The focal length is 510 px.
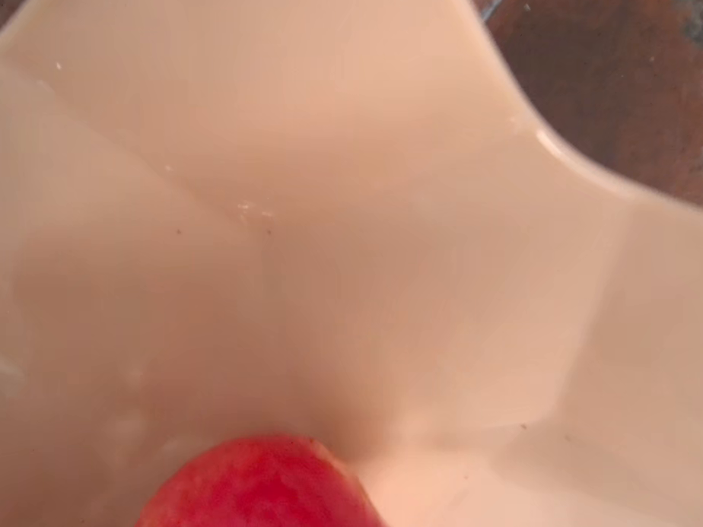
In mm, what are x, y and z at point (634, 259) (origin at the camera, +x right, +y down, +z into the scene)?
(38, 0, 77)

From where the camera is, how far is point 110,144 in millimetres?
72

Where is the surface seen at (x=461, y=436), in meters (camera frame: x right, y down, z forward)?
(0.023, 0.036, 0.116)

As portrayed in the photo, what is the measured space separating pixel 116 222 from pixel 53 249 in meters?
0.013

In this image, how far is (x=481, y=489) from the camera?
0.387 ft

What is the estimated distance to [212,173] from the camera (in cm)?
8.0

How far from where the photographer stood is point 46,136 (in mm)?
69

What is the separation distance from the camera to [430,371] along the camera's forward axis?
0.355 feet

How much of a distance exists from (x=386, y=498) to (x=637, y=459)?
0.053 metres

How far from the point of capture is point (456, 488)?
12.0 centimetres

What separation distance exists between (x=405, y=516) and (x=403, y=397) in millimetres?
32

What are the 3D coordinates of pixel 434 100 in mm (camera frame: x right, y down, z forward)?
(10, -18, 66)

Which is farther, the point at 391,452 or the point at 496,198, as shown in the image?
the point at 391,452

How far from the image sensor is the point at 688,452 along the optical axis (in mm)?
92

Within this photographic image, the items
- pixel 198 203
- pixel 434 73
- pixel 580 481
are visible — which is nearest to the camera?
pixel 434 73

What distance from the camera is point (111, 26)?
0.192 ft

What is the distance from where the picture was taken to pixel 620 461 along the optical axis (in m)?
0.101

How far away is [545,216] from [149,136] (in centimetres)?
5.7

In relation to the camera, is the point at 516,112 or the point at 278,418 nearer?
the point at 516,112

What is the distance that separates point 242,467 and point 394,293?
4.0 cm

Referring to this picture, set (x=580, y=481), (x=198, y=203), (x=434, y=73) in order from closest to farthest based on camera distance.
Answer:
(x=434, y=73) < (x=198, y=203) < (x=580, y=481)

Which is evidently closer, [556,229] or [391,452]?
[556,229]

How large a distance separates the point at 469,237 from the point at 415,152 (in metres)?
0.017
